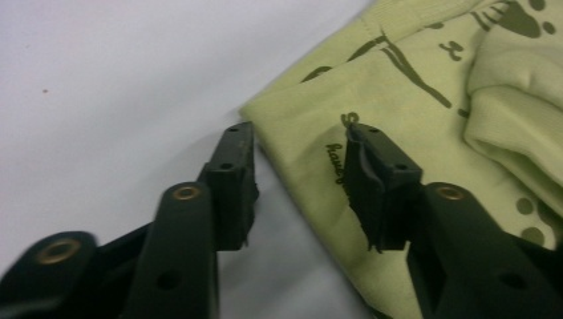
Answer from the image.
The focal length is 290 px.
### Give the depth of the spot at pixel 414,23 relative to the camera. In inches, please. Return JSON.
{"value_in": 4.6}

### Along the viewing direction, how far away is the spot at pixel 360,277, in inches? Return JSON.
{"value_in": 3.7}

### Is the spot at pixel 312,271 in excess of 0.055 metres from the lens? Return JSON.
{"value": true}

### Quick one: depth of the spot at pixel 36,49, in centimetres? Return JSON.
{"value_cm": 11.3}

